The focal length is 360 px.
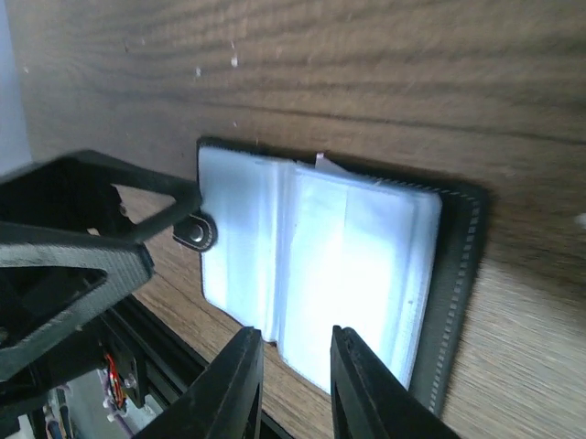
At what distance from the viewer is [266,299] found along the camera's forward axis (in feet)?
0.59

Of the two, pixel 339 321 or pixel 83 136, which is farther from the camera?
pixel 83 136

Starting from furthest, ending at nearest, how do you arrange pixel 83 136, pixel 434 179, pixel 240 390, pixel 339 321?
pixel 83 136
pixel 339 321
pixel 434 179
pixel 240 390

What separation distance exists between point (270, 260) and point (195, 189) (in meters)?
0.06

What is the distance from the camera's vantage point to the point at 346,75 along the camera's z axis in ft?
0.44

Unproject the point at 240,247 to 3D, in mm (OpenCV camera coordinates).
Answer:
(-27, 15, 188)

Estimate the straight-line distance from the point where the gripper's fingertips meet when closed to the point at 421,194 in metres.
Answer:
0.06

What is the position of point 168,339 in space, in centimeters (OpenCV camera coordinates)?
(-10.8, 10.6, 31.2)

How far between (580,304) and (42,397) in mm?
441

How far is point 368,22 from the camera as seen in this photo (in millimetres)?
124

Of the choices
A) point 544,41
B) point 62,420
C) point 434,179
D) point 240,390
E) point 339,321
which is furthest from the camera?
point 62,420

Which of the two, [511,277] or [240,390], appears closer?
[240,390]

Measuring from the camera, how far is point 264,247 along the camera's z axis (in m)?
0.17

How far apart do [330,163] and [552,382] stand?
0.10m

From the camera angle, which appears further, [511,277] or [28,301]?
[28,301]

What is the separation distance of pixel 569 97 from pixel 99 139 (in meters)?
0.34

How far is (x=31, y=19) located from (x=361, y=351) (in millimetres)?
508

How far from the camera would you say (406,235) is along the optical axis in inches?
4.66

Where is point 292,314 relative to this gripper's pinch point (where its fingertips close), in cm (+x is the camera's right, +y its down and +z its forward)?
(-0.1, 1.0, 7.2)

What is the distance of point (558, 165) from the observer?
95mm

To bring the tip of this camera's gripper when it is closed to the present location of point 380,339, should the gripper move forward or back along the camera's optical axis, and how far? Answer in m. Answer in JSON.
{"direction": "forward", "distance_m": 0.038}

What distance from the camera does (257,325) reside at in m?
0.19

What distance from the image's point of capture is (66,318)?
0.14m

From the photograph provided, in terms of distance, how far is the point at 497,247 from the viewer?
11.0 centimetres

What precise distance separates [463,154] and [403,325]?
0.06 metres

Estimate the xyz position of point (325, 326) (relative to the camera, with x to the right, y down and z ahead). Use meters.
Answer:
(0.015, 0.046, 0.153)

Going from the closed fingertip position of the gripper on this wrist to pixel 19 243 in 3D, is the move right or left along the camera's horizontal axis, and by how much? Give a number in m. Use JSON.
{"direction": "left", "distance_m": 0.097}
